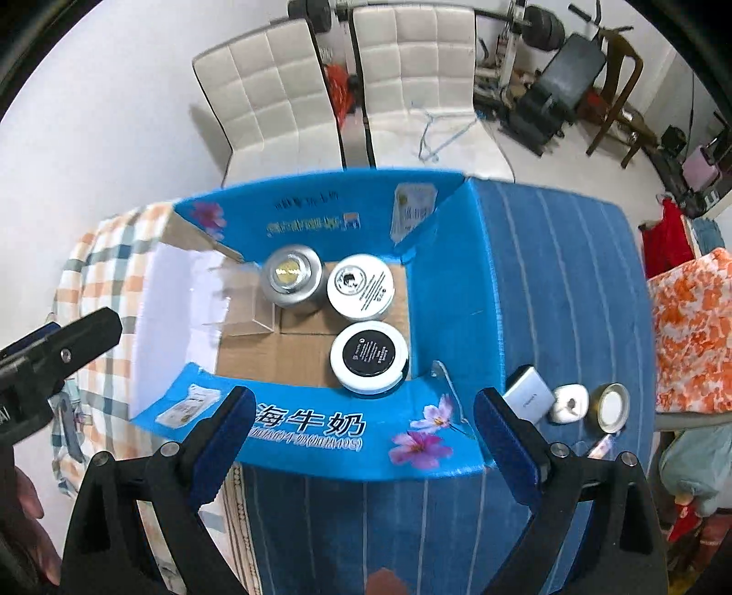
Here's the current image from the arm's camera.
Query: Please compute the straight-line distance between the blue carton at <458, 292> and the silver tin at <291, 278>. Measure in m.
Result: 0.165m
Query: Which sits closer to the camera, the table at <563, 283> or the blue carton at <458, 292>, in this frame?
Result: the blue carton
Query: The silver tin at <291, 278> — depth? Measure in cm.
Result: 28.4cm
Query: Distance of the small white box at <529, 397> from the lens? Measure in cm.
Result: 25.7cm
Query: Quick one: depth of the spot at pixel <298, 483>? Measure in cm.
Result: 28.1cm
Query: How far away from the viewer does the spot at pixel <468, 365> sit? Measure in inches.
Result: 8.7in
